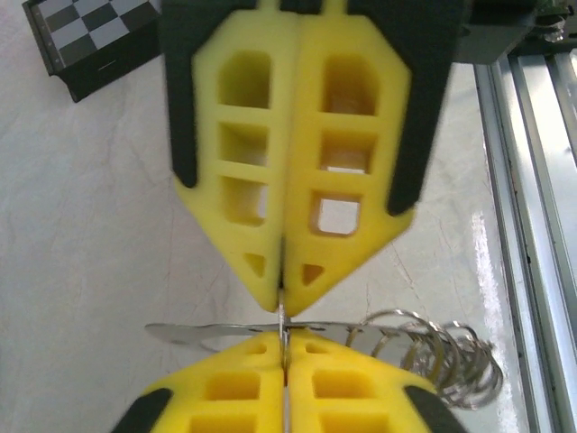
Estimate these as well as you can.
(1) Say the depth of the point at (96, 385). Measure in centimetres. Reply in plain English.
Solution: The point at (96, 385) sits 26.1 centimetres from the camera.
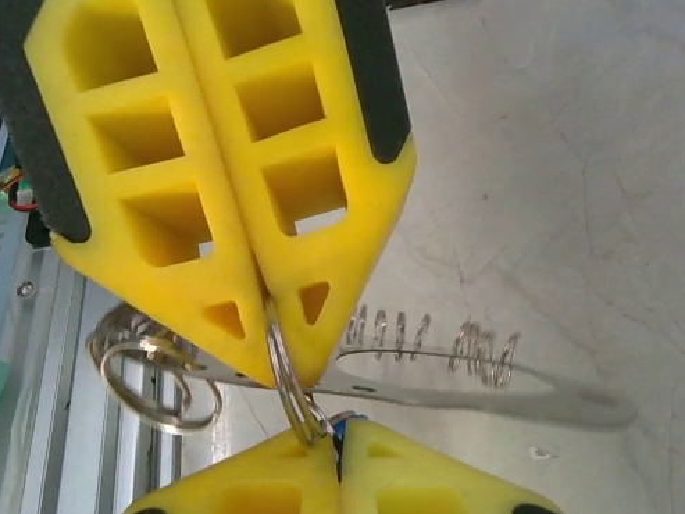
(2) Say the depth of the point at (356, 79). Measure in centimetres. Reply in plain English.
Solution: The point at (356, 79) sits 7.0 centimetres from the camera.
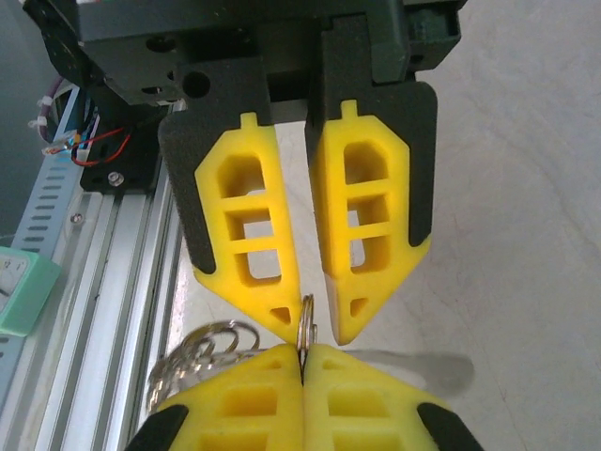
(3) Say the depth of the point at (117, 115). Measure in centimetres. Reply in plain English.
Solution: The point at (117, 115) sits 34.8 centimetres from the camera.
